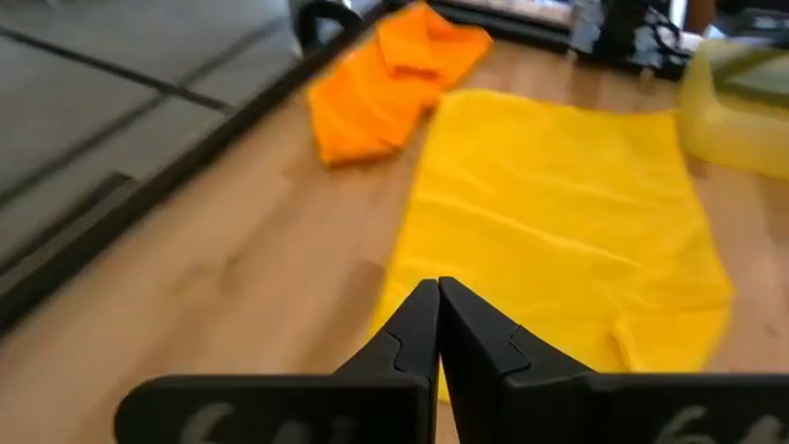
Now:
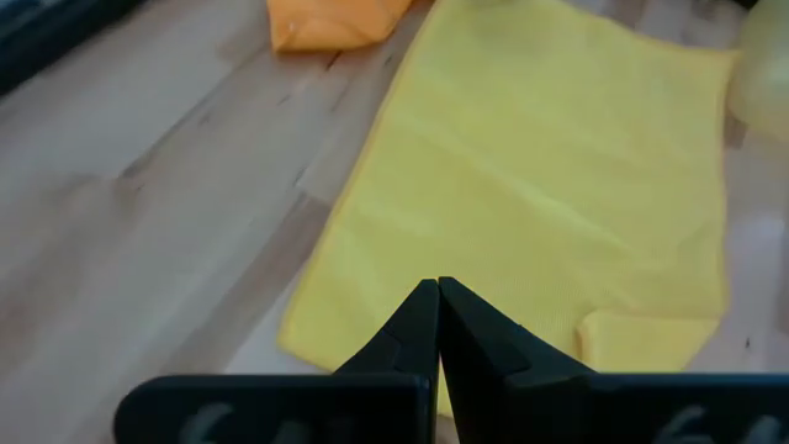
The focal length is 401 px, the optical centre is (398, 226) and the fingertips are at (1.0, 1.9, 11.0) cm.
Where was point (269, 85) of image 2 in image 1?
[323, 191]
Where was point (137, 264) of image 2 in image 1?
[241, 328]
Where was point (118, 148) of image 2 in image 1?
[218, 247]
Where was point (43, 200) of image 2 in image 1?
[169, 290]
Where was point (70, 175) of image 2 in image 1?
[186, 270]
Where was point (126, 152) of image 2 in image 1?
[224, 249]
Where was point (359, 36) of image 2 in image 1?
[384, 143]
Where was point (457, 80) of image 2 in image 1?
[465, 164]
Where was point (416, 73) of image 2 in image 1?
[433, 162]
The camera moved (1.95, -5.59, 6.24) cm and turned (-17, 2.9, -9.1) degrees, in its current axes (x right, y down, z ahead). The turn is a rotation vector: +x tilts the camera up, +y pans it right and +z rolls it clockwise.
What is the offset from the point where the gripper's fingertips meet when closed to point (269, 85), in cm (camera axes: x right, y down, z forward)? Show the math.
In image 1: (323, 191)
Lens distortion: small
With the camera's turn undone = (323, 191) rotated by (17, -2.9, 9.1) degrees = (312, 49)
Shift in x = 312 - 269 = 43 px
Pixels from centre = 312 - 398 = -86 px
Depth = (focal length * move right - pixels from centre * move ahead) / shift = (401 * 1.95 - (-86) * 6.24) / 43 = (781.95 - (-536.64)) / 43 = 1318.59 / 43 = 30.7 cm
Right of the camera = (x - centre x) * depth / focal length = (269 - 398) * 30.7 / 401 = -9.9 cm
Down from the camera = (y - centre y) * depth / focal length = (85 - 226) * 30.7 / 401 = -10.8 cm
Offset = (right, down, depth) - fingertips = (-9.9, -10.8, 30.7) - (1.0, 1.9, 11.0) = (-10.9, -12.7, 19.7) cm
Between the fingers? no
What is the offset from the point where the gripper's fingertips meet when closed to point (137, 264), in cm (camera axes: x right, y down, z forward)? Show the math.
In image 1: (241, 328)
Lens distortion: small
With the camera's turn undone = (241, 328) rotated by (17, -2.9, 9.1) degrees = (216, 181)
Shift in y = 181 - 264 = -83 px
Pixels from centre = 181 - 226 = -45 px
Depth = (focal length * move down - pixels from centre * move ahead) / shift = (401 * (-5.59) - (-45) * 6.24) / (-83) = (-2241.59 - (-280.8)) / (-83) = -1960.79 / (-83) = 23.6 cm
Right of the camera ≈ -15.5 cm
Down from the camera ≈ 2.3 cm
Offset = (right, down, depth) - fingertips = (-15.5, 2.3, 23.6) - (1.0, 1.9, 11.0) = (-16.5, 0.4, 12.6) cm
Between the fingers? no
